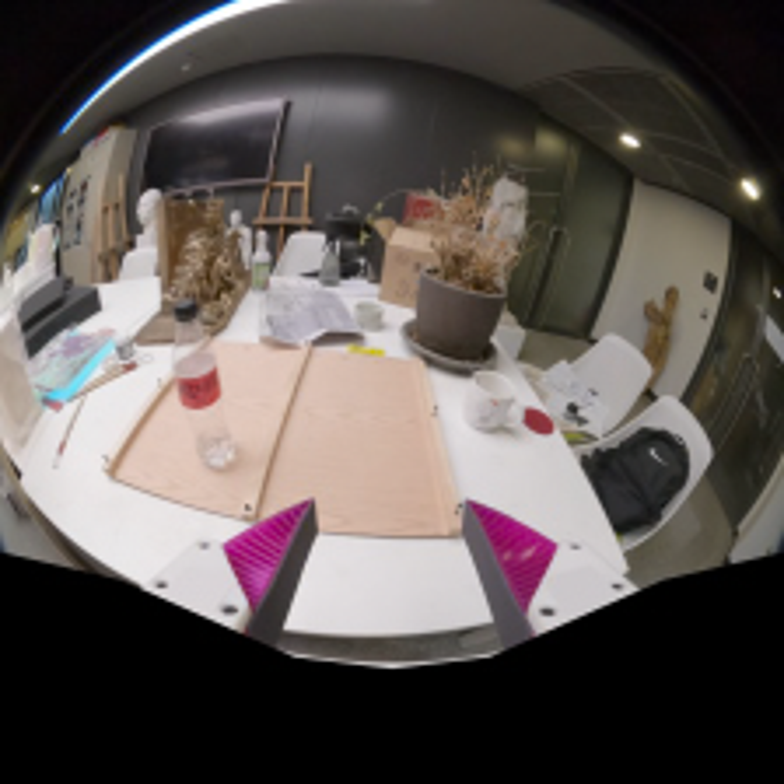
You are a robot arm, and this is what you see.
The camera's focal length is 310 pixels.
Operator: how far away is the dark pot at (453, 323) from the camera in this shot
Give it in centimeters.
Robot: 68.2 centimeters from the camera.
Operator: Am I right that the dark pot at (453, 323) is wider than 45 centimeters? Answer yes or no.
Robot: no
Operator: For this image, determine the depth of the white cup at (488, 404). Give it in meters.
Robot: Roughly 0.530 meters from the viewpoint.
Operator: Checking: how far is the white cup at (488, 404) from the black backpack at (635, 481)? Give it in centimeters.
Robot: Best guess: 66.9 centimeters.
